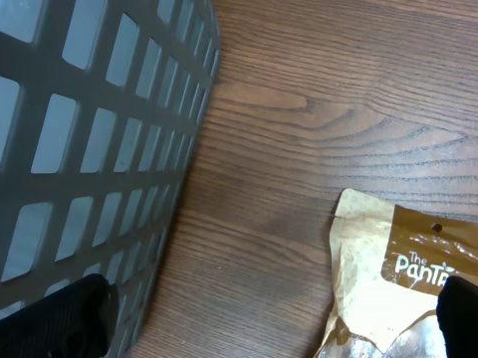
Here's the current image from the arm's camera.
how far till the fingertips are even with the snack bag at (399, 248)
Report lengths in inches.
4.8 in.
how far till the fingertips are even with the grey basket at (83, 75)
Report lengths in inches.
1.9 in.
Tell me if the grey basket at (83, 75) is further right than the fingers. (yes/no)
No.
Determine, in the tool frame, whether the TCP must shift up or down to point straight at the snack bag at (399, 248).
Down.
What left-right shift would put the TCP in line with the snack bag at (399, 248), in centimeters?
Right by 9.9 cm.
